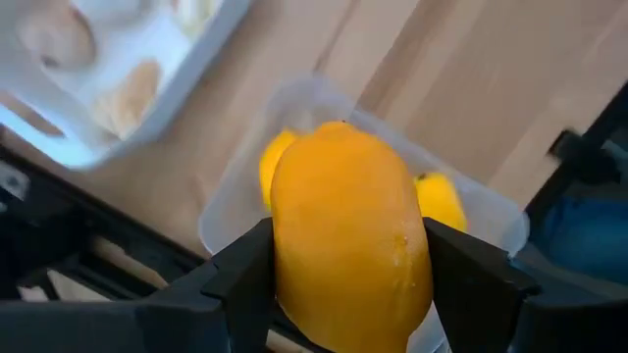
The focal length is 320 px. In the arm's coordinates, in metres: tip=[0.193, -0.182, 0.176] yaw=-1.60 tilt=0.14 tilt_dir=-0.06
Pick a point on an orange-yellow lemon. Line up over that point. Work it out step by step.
Orange-yellow lemon: at (349, 235)
Going straight down, the gripper lands at: (345, 234)
Error right in the picture: about -0.001 m
Error up in the picture: about 0.009 m
Picture right, in the arm's axes = (cos(yaw), sin(yaw)) = (cos(-1.60), sin(-1.60)) = (-0.029, -1.000)
Picture up, in the arm's axes = (-sin(yaw), cos(yaw)) = (1.000, -0.029)
Move = error right * picture right + error up * picture up = -0.001 * (-0.029, -1.000) + 0.009 * (1.000, -0.029) = (0.009, 0.001) m
Target = tip + move = (0.193, -0.182) + (0.009, 0.001) = (0.202, -0.181) m
Distance to move = sqrt(0.009^2 + 0.001^2) = 0.009 m
Lined up before the move (within 0.02 m)? 0.009 < 0.02, so yes
